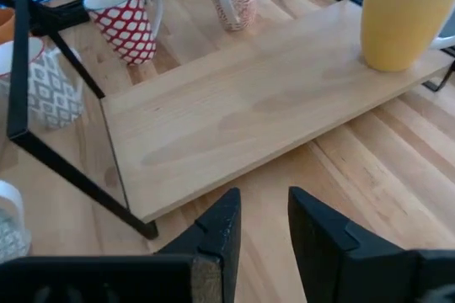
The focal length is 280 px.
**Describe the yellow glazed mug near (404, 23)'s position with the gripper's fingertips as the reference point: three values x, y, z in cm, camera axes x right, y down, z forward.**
[15.1, -14.4, 15.6]

